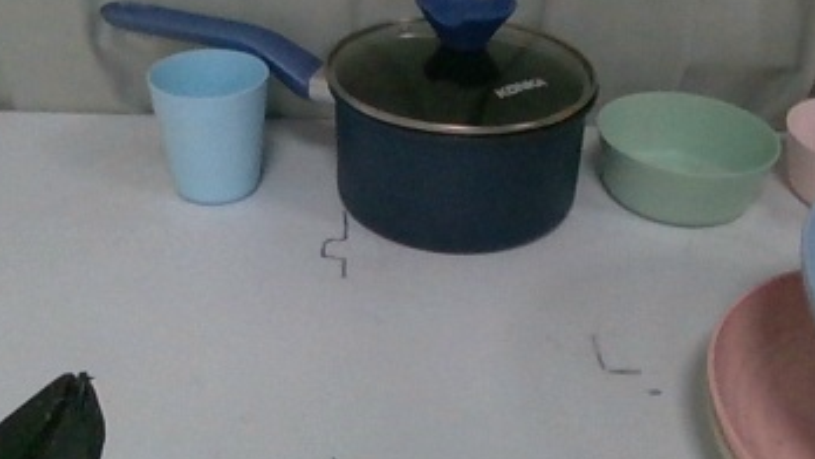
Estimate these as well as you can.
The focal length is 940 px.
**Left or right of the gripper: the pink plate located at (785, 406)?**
Right

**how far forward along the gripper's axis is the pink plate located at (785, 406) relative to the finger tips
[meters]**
Around 0.253 m

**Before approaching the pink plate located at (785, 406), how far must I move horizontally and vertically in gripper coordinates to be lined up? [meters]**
Right by 0.186 m and down by 0.242 m

